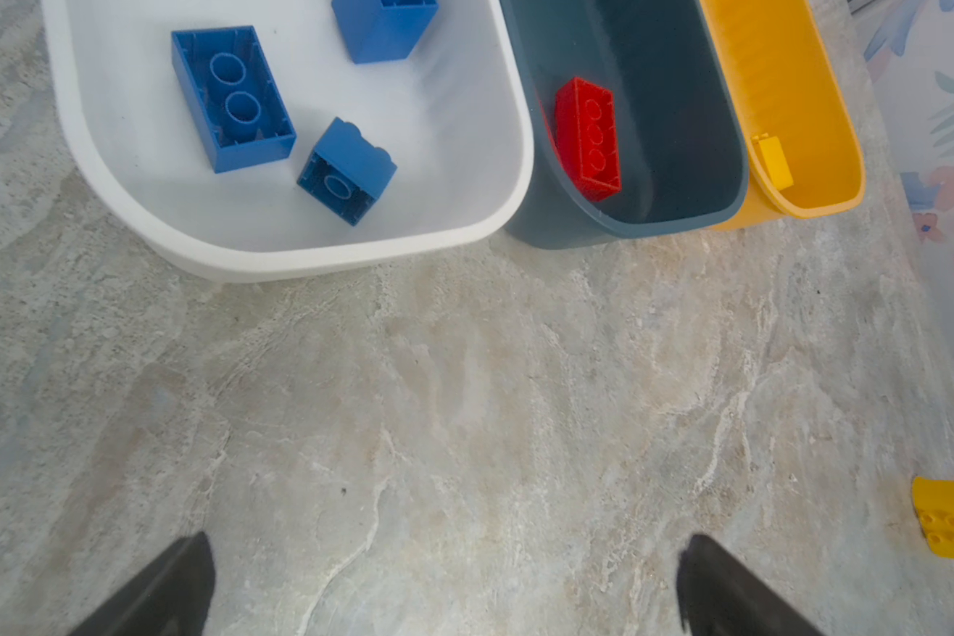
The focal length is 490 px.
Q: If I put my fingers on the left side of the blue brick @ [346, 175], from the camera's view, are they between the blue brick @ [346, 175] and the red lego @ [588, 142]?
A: No
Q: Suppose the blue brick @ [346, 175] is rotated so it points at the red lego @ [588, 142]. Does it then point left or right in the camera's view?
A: Right
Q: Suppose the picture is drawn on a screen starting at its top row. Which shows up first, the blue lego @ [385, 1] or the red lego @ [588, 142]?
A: The blue lego
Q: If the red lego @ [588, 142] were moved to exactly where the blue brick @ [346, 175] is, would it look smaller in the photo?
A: No
